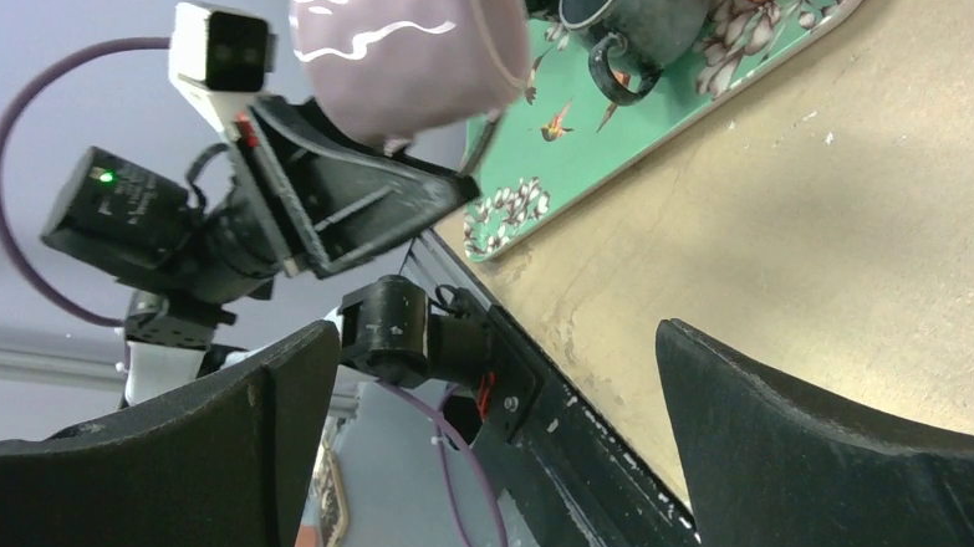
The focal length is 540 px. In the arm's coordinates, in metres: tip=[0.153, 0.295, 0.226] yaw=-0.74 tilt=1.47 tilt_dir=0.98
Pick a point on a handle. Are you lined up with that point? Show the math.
Handle: at (622, 97)
Going straight down, the gripper lands at: (877, 425)
Error right in the picture ≈ -0.066 m
Error up in the picture ≈ 0.235 m
Picture right, in the arm's axes = (cos(yaw), sin(yaw)) = (cos(-0.74), sin(-0.74)) = (0.738, -0.674)
Picture up, in the arm's axes = (-sin(yaw), cos(yaw)) = (0.674, 0.738)
Move = error right × picture right + error up × picture up = -0.066 × (0.738, -0.674) + 0.235 × (0.674, 0.738) = (0.110, 0.218) m
Goal = tip + move = (0.153, 0.295) + (0.110, 0.218) = (0.263, 0.513) m
Length of the move = √(0.110² + 0.218²) = 0.244 m
Lined up (within 0.02 m)? 0.244 ≥ 0.02, so no
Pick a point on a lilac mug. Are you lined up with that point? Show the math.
Lilac mug: at (409, 36)
Going straight down, the gripper lands at: (877, 425)
Error right in the picture ≈ -0.028 m
Error up in the picture ≈ 0.136 m
Picture right, in the arm's axes = (cos(yaw), sin(yaw)) = (cos(-0.74), sin(-0.74)) = (0.738, -0.674)
Picture up, in the arm's axes = (-sin(yaw), cos(yaw)) = (0.674, 0.738)
Move = error right × picture right + error up × picture up = -0.028 × (0.738, -0.674) + 0.136 × (0.674, 0.738) = (0.071, 0.119) m
Goal = tip + move = (0.153, 0.295) + (0.071, 0.119) = (0.224, 0.414) m
Length of the move = √(0.071² + 0.119²) = 0.139 m
Lined up (within 0.02 m)? 0.139 ≥ 0.02, so no
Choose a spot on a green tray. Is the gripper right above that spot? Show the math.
Green tray: at (541, 169)
Going straight down, the gripper lands at: (877, 425)
Error right in the picture ≈ -0.222 m
Error up in the picture ≈ 0.300 m
Picture right, in the arm's axes = (cos(yaw), sin(yaw)) = (cos(-0.74), sin(-0.74)) = (0.738, -0.674)
Picture up, in the arm's axes = (-sin(yaw), cos(yaw)) = (0.674, 0.738)
Move = error right × picture right + error up × picture up = -0.222 × (0.738, -0.674) + 0.300 × (0.674, 0.738) = (0.038, 0.371) m
Goal = tip + move = (0.153, 0.295) + (0.038, 0.371) = (0.191, 0.666) m
Length of the move = √(0.038² + 0.371²) = 0.373 m
Lined up (within 0.02 m)? 0.373 ≥ 0.02, so no
